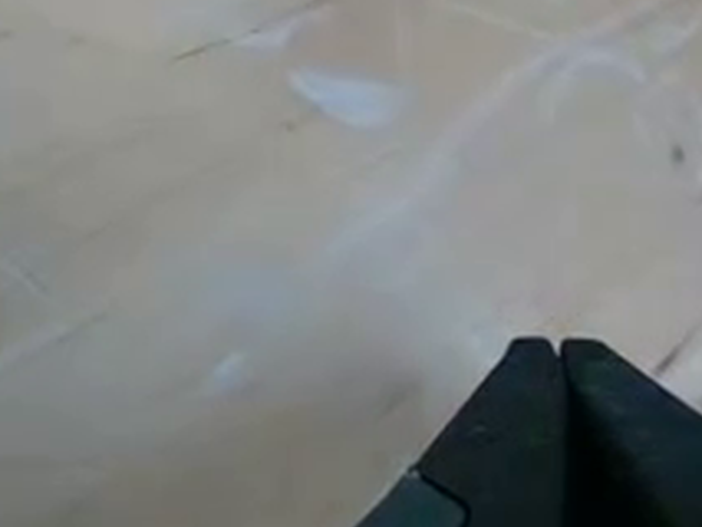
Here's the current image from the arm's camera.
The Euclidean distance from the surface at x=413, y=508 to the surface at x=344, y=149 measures 5.1 cm.
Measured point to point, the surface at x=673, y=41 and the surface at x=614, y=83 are 1.5 cm apart.
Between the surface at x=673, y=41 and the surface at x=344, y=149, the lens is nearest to the surface at x=344, y=149.
